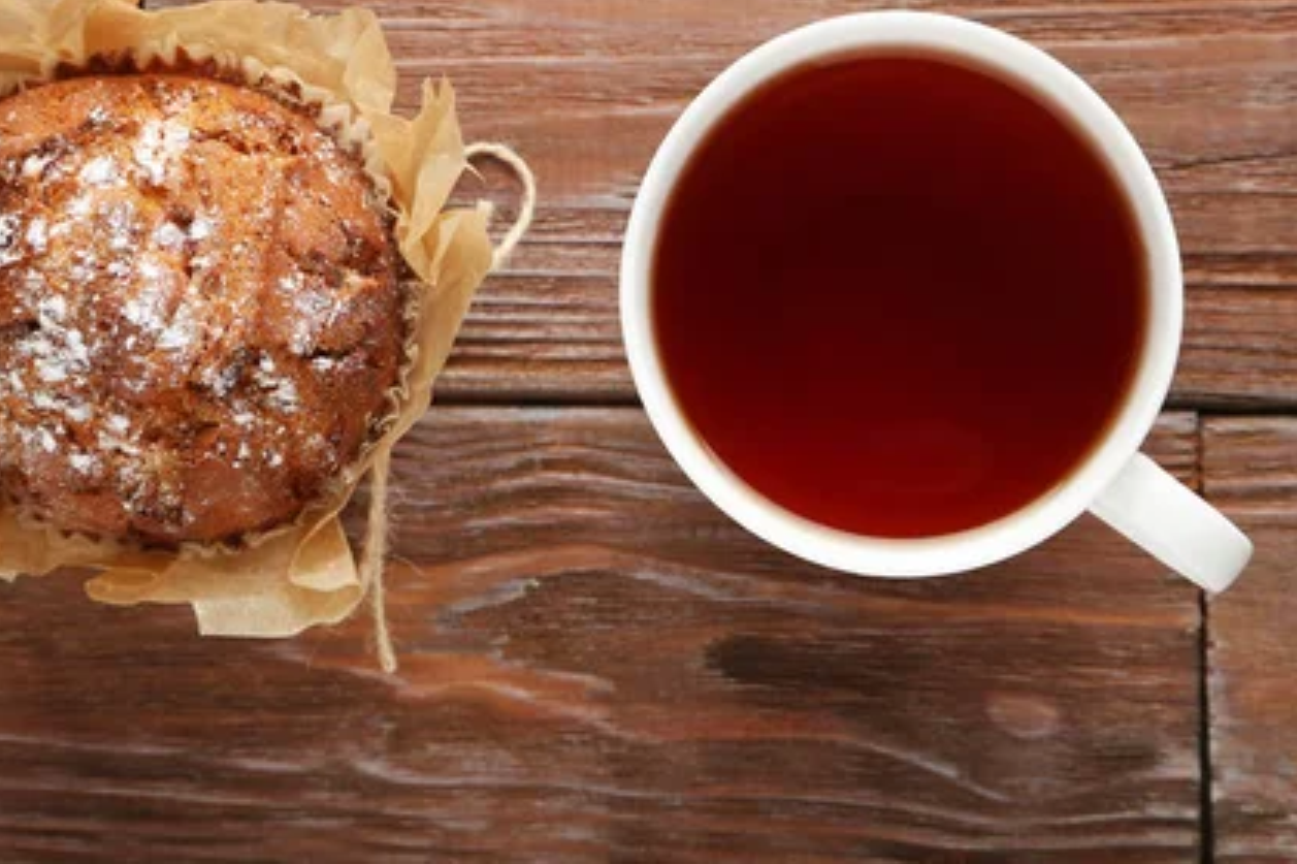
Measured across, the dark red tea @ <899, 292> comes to 7.6 cm.
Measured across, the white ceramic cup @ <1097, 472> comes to 8.2 cm.
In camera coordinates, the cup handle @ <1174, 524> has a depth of 44.6 cm.
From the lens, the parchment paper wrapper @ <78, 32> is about 47.3 cm away.
